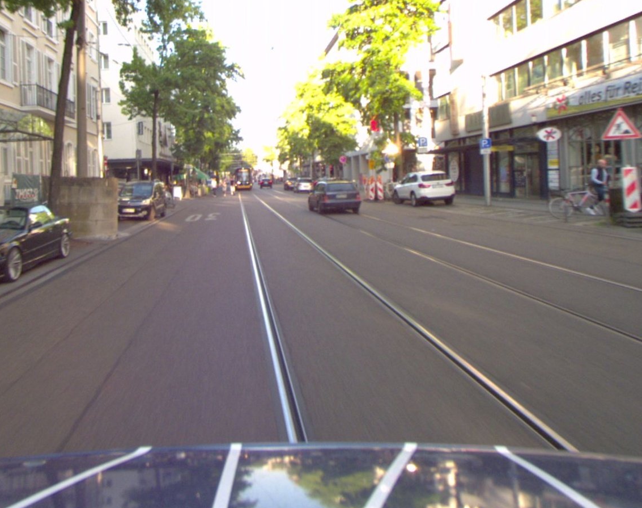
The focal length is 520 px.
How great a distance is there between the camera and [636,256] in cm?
1096

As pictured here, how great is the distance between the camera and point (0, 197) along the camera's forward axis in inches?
638

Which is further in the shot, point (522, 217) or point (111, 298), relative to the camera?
point (522, 217)

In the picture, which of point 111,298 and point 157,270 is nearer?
point 111,298

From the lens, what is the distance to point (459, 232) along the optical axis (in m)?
15.0

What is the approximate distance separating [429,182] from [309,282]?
1889cm

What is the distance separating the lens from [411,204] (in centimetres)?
2998

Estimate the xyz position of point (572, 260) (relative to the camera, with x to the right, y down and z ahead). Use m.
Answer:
(4.44, 0.03, 10.41)

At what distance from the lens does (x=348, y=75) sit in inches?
1340

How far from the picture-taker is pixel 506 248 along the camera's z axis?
38.7 feet

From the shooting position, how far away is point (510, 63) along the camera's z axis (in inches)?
1048

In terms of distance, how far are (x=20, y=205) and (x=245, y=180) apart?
57490 millimetres

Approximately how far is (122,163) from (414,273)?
135 feet

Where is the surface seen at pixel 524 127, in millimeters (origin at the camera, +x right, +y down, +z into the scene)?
(9727, -6336, 26840)

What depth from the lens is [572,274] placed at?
892 centimetres

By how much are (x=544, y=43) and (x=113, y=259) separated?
21.3 m

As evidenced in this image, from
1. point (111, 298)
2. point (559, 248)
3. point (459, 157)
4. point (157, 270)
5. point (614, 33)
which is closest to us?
point (111, 298)

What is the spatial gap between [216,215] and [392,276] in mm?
15846

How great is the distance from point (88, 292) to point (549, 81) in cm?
2283

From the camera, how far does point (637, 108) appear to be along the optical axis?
20.0 m

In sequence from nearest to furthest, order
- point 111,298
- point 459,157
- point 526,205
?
point 111,298 → point 526,205 → point 459,157

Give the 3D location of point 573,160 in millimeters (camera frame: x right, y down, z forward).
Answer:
(10502, -4147, 23842)
